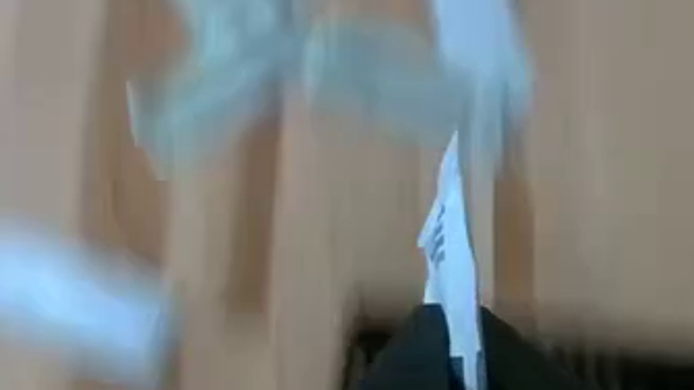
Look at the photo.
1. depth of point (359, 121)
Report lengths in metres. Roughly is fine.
0.28
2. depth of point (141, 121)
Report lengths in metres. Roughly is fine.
0.30
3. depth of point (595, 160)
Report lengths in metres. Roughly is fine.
0.27
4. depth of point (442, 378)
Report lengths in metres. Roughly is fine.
0.08
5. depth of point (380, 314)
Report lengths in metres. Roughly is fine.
0.26
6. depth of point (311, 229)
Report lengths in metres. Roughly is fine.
0.27
